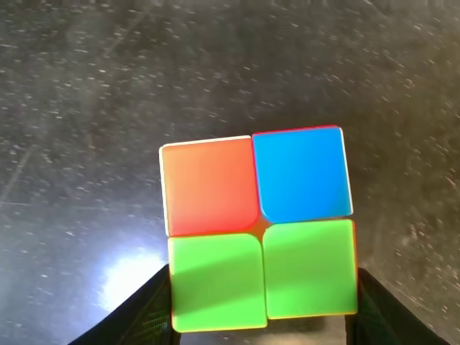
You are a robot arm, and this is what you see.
Input: is the puzzle cube located at (299, 154) thinner than 4 cm across
Write 1 for yes and 0 for no.
Output: 1
Input: Work out how far the puzzle cube located at (299, 154) is from the camera's viewpoint. I need it in centimetres.
Output: 8.4
